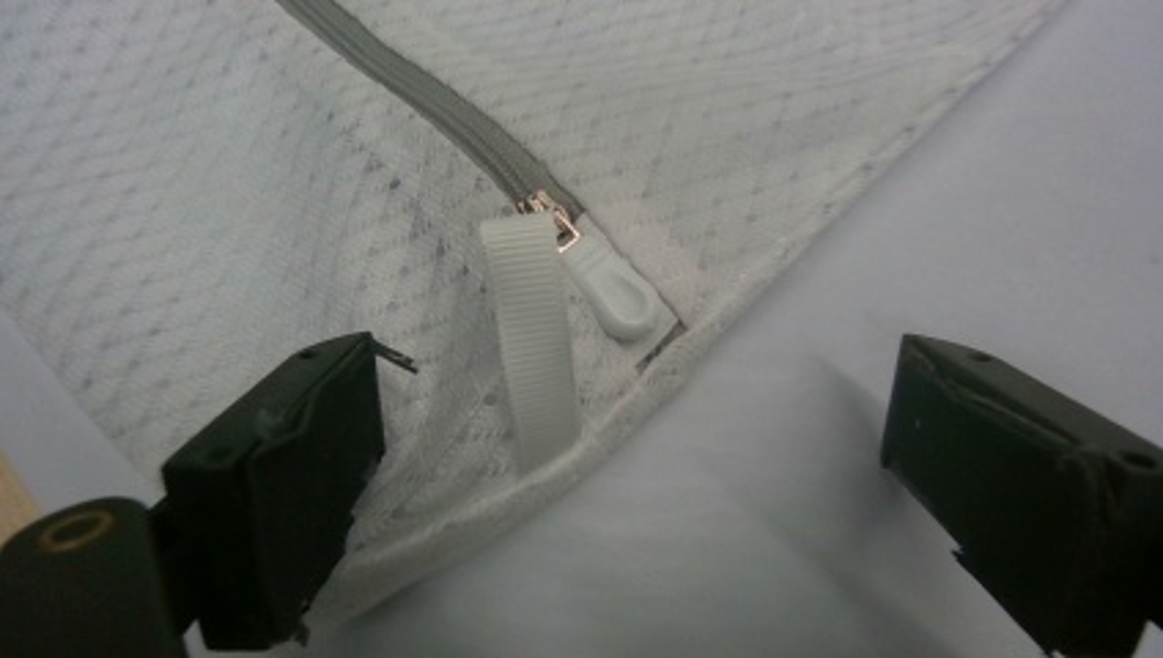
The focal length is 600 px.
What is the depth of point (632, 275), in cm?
11.7
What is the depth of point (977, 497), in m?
0.071
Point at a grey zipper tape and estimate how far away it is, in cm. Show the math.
Pixel: (519, 239)
Endpoints: (516, 218), (555, 456)
Size in pixels = √((555 - 516)² + (456 - 218)²) = 241 px
True size ≈ 4.2 cm
Distance from the camera = focal length · true size / size in pixels = 600 · 4.2 / 241 = 10.5 cm
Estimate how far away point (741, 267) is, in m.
0.119
